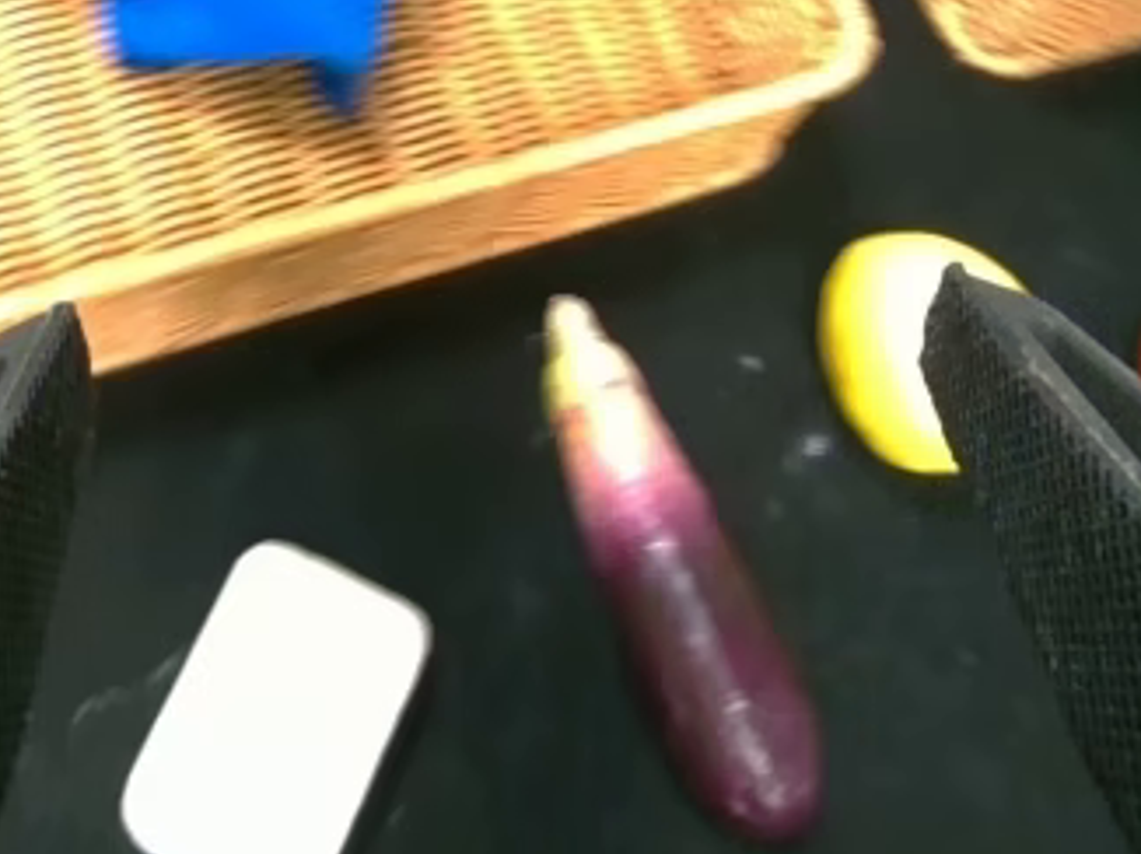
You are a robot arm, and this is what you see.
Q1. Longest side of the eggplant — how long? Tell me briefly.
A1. 176 mm, roughly.

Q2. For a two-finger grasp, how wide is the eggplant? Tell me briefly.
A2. roughly 39 mm

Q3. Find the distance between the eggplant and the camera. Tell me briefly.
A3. Close to 321 mm.

